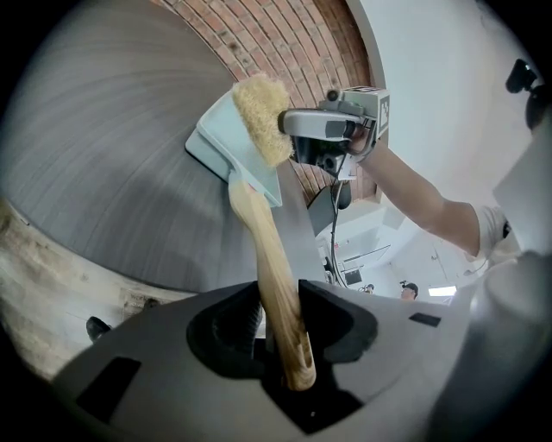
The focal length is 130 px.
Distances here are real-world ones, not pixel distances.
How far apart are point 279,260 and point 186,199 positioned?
9.1cm

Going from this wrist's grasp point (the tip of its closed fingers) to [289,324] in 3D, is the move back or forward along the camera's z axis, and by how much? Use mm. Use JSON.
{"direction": "back", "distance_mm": 42}

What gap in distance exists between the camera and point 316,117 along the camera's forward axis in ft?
0.36

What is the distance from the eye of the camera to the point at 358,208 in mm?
1232

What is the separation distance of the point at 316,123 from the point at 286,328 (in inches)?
6.90

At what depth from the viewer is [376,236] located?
1.63 m

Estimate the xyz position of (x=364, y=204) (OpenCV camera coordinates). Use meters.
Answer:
(0.905, -0.156, 1.227)

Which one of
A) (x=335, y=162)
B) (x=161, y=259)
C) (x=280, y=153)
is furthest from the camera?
(x=335, y=162)

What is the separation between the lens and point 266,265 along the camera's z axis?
0.09 meters

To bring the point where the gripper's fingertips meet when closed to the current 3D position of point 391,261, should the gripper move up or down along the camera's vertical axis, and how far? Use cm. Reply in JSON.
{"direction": "down", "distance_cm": 117.7}

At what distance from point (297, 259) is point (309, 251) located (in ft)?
0.56

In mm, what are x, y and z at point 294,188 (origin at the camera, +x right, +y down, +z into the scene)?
(79, -148, 625)

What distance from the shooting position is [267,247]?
0.313 feet

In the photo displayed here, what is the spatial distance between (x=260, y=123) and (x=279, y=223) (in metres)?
0.21

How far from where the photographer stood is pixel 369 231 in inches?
57.84

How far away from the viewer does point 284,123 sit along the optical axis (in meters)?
0.11

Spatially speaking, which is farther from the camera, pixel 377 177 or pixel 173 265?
pixel 377 177

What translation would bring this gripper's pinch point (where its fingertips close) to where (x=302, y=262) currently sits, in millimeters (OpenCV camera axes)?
(58, 68, 237)

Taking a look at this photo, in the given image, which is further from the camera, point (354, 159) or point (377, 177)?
point (377, 177)

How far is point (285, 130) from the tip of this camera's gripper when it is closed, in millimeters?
139

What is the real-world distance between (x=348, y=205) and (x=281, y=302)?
129.8cm

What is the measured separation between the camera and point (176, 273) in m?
0.07

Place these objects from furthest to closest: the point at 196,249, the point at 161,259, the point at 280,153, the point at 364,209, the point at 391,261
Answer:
the point at 391,261, the point at 364,209, the point at 280,153, the point at 196,249, the point at 161,259

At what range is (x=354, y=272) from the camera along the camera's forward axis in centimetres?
270.8

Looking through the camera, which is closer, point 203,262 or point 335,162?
point 203,262

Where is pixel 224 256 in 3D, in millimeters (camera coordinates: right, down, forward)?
(-51, 36, 115)

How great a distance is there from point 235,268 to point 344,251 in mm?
2045
